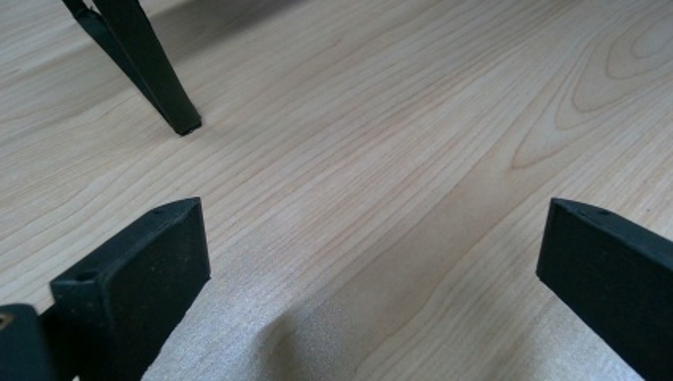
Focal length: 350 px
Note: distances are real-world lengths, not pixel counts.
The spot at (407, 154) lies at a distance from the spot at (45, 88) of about 13.0 inches.
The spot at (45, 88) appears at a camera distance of 12.2 inches.
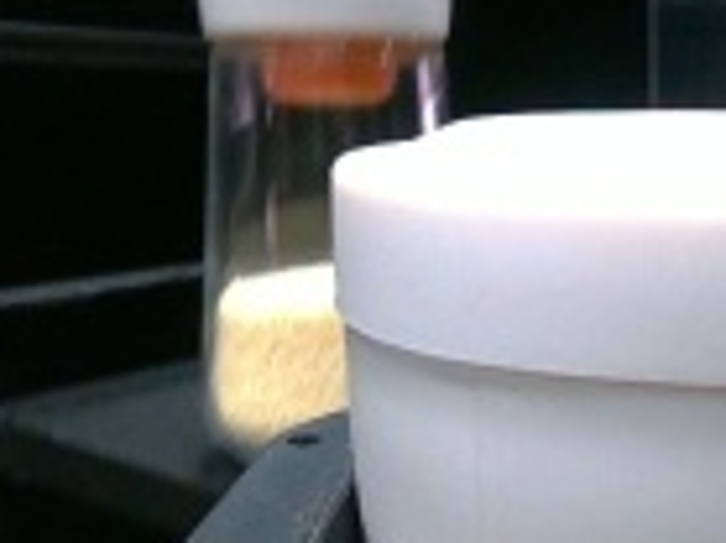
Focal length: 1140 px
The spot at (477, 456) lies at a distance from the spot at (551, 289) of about 0.5 inches.
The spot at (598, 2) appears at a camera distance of 48.3 inches.
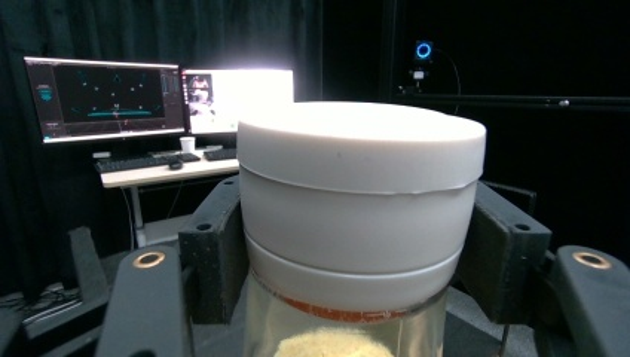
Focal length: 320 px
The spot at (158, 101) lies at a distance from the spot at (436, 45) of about 51.2 inches.
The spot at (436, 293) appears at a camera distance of 2.8 inches.
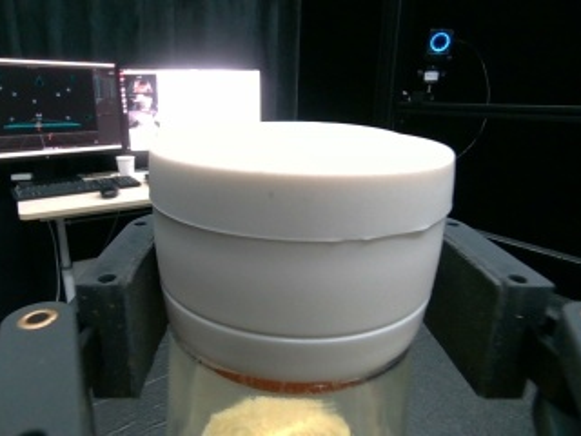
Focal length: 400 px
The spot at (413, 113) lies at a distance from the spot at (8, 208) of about 63.7 inches.
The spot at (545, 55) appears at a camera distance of 41.5 inches.
